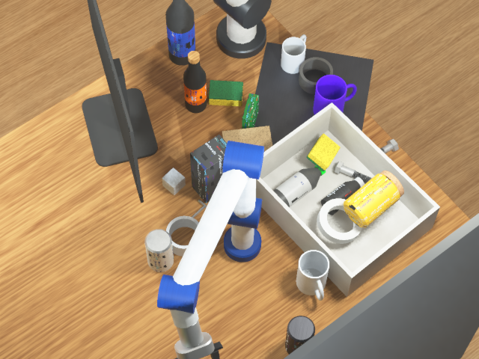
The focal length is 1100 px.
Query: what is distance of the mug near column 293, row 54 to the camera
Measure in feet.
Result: Around 10 feet
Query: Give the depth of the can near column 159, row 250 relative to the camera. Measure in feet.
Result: Around 9 feet
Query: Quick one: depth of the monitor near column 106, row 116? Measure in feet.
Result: Around 10 feet
